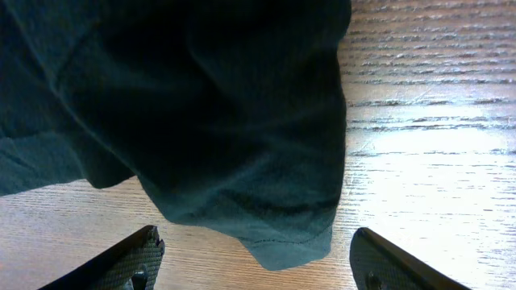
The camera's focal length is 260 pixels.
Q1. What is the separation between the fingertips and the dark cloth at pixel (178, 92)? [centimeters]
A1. ~5.8 centimetres

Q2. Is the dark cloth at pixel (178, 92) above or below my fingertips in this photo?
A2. above

